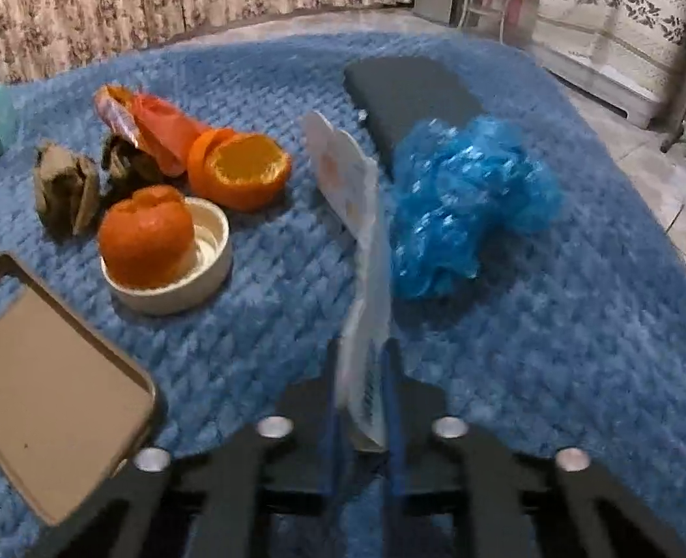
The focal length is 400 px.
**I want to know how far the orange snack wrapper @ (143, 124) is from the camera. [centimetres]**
18.9

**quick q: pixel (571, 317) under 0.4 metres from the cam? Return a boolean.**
true

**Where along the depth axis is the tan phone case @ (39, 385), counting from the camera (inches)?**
5.3

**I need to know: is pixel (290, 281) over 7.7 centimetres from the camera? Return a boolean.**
true

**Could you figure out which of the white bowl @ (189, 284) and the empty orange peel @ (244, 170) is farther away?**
empty orange peel

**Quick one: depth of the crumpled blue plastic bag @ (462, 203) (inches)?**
6.0

